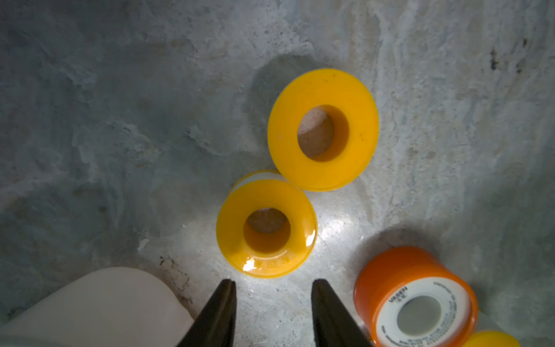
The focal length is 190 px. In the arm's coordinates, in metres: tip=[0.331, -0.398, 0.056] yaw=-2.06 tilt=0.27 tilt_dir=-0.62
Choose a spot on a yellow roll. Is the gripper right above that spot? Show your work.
Yellow roll: pixel (266, 256)
Spot straight below the gripper: (273, 255)
Gap right in the image ≈ -0.003 m
Gap up in the image ≈ -0.001 m
Image right, in the arm's axes = (cos(yaw), sin(yaw)) = (cos(-2.06), sin(-2.06)) = (-0.470, -0.883)
Image up, in the arm's axes = (-sin(yaw), cos(yaw)) = (0.883, -0.470)
Move = gap right · image right + gap up · image up = -0.003 · (-0.470, -0.883) + (-0.001) · (0.883, -0.470) = (0.001, 0.003) m
Target = tip + move = (0.331, -0.398) + (0.001, 0.003) = (0.332, -0.395) m
Length of the move = √(0.001² + 0.003²) = 0.003 m
Lined up (within 0.02 m)? 0.003 < 0.02, so yes
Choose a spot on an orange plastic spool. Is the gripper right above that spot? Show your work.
Orange plastic spool: pixel (415, 304)
Spot straight below the gripper: (273, 255)
Gap right in the image ≈ 0.098 m
Gap up in the image ≈ -0.040 m
Image right, in the arm's axes = (cos(yaw), sin(yaw)) = (cos(-2.06), sin(-2.06)) = (-0.470, -0.883)
Image up, in the arm's axes = (-sin(yaw), cos(yaw)) = (0.883, -0.470)
Move = gap right · image right + gap up · image up = 0.098 · (-0.470, -0.883) + (-0.040) · (0.883, -0.470) = (-0.081, -0.068) m
Target = tip + move = (0.331, -0.398) + (-0.081, -0.068) = (0.250, -0.466) m
Length of the move = √((-0.081)² + (-0.068)²) = 0.106 m
Lined up (within 0.02 m)? 0.106 ≥ 0.02, so no
